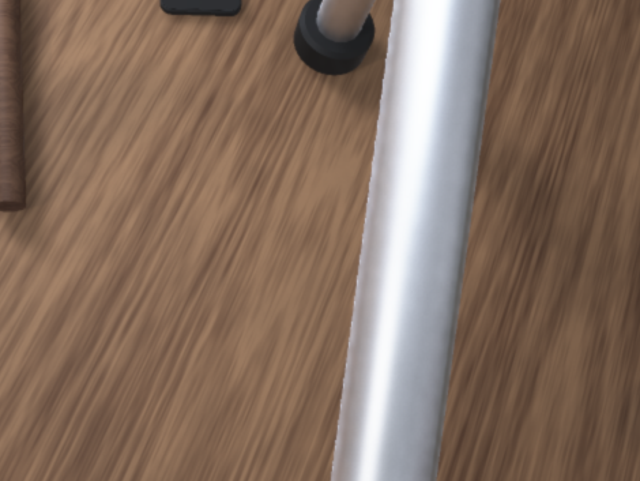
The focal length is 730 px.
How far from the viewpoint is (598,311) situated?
65.2 cm

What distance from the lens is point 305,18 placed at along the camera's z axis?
2.081 ft

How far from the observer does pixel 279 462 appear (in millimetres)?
551

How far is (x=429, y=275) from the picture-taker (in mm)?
271

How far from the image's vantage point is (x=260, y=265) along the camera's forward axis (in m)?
0.594

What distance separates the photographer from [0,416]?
1.686 ft

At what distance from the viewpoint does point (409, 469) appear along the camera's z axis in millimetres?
272

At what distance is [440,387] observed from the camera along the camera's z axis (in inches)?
10.91
